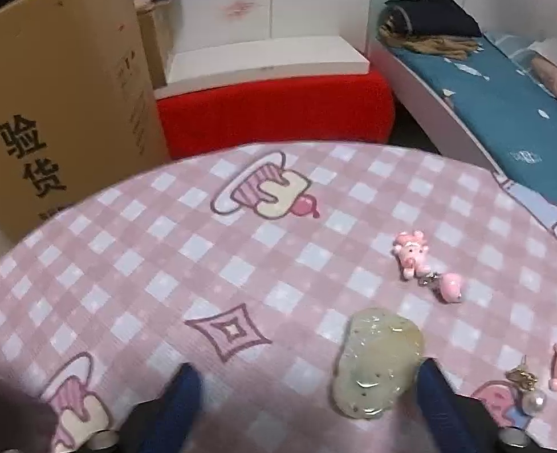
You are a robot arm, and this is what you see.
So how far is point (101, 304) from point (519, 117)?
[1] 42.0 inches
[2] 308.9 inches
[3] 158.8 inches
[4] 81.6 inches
1
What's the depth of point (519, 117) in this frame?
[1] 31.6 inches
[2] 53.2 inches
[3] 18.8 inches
1
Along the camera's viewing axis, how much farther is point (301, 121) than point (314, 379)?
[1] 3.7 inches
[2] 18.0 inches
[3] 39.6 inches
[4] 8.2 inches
3
